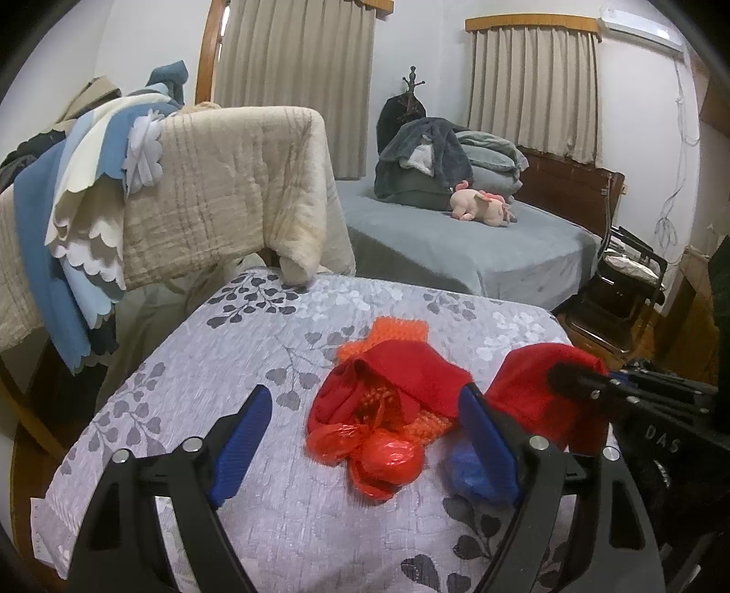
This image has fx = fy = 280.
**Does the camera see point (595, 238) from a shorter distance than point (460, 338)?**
No.

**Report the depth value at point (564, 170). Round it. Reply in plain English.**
From the lens, point (564, 170) is about 172 cm away.

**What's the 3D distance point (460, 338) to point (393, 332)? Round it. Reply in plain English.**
The distance separating point (460, 338) and point (393, 332) is roughly 11 cm.

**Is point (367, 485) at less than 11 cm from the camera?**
No.

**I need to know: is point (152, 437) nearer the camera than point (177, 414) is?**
Yes.

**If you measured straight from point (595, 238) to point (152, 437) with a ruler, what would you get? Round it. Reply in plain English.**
Point (152, 437) lies at a distance from point (595, 238) of about 232 cm.

